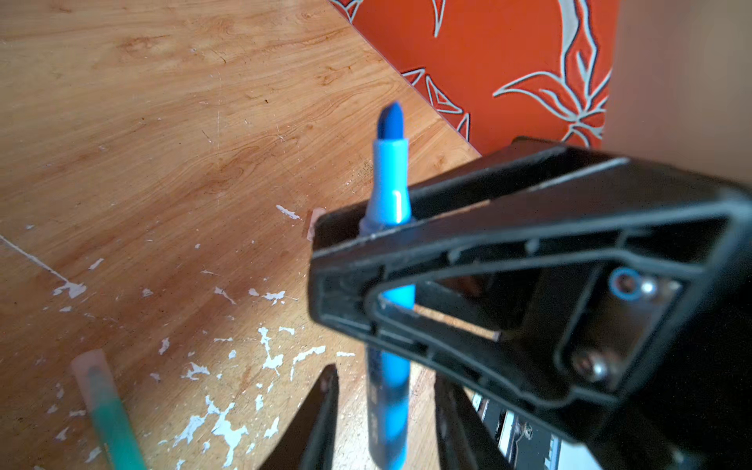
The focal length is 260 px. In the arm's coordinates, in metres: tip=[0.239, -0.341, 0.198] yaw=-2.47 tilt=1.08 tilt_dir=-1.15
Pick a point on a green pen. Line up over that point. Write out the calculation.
Green pen: at (92, 373)
Where the gripper would land: (380, 376)
Error right in the picture ≈ -0.140 m
Error up in the picture ≈ 0.008 m
Picture right, in the arm's axes = (cos(yaw), sin(yaw)) = (cos(-2.47), sin(-2.47)) = (-0.783, -0.622)
Picture up, in the arm's axes = (-sin(yaw), cos(yaw)) = (0.622, -0.783)
Move = error right × picture right + error up × picture up = -0.140 × (-0.783, -0.622) + 0.008 × (0.622, -0.783) = (0.115, 0.081) m
New position = tip + move = (0.239, -0.341) + (0.115, 0.081) = (0.354, -0.260) m
Distance to move = √(0.115² + 0.081²) = 0.141 m
Lined up before moving (within 0.02 m)? 0.141 ≥ 0.02, so no
